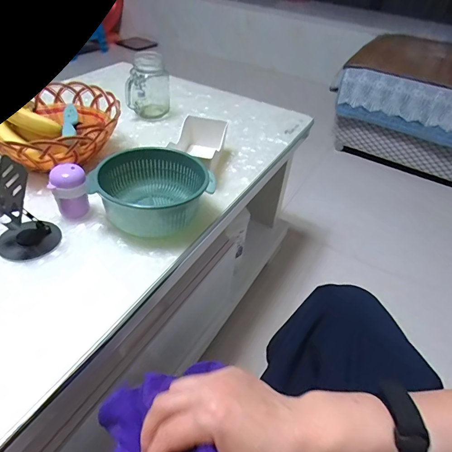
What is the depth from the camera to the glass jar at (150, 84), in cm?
81.5
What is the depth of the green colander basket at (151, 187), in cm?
55.8
